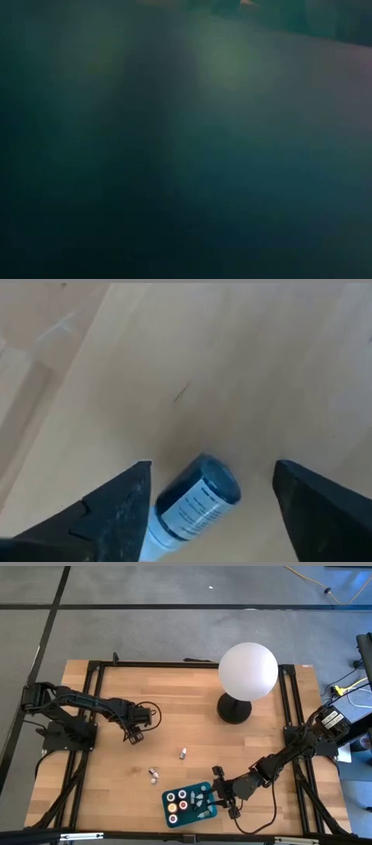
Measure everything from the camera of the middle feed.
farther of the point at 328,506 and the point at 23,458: The point at 23,458.
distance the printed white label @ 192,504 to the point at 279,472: 0.03 m.
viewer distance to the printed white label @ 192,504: 0.10 m.
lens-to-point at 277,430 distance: 0.10 m.
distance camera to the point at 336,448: 0.10 m.
